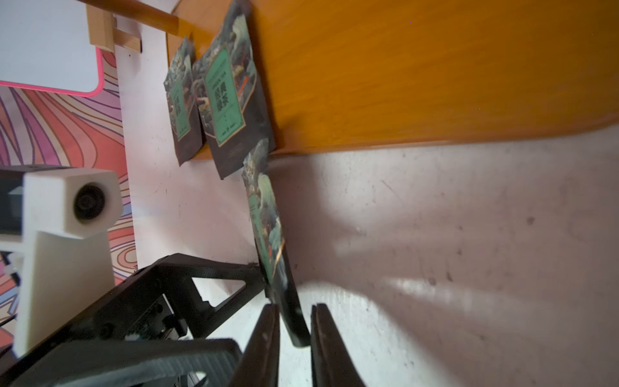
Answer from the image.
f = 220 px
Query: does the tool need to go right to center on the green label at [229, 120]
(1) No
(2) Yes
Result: 1
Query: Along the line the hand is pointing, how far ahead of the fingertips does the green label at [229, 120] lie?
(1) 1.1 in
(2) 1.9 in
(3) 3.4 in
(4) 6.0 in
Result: 3
